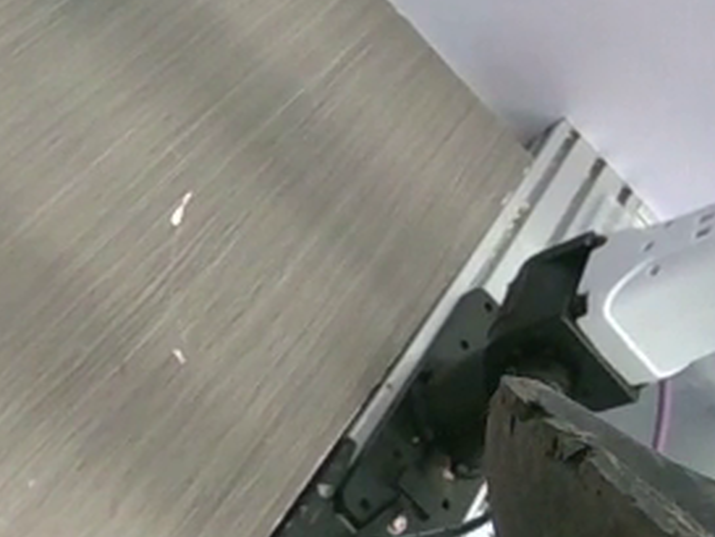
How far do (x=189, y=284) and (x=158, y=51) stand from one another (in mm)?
155

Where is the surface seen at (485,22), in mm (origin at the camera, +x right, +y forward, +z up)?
(94, 877, 188)

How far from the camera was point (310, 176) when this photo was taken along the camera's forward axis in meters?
0.708

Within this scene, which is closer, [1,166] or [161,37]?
[1,166]

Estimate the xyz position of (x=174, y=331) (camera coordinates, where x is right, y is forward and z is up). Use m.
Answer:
(-0.099, 0.596, -0.033)

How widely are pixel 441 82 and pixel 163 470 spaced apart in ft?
1.297

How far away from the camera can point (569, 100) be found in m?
0.891

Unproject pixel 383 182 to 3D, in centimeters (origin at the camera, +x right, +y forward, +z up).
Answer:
(1.4, 74.7, 5.7)

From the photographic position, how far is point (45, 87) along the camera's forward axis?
61.2cm

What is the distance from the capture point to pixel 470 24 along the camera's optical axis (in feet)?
2.901

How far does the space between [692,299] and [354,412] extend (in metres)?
0.206

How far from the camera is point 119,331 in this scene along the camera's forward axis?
574mm

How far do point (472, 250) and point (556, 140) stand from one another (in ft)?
0.526

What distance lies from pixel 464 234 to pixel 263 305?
0.617ft

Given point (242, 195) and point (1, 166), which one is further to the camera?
point (242, 195)

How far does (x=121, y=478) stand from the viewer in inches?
21.27

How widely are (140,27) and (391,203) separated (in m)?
0.197

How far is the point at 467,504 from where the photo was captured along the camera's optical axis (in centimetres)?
65.6

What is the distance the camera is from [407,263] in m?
0.728

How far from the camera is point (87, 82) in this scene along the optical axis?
632 mm
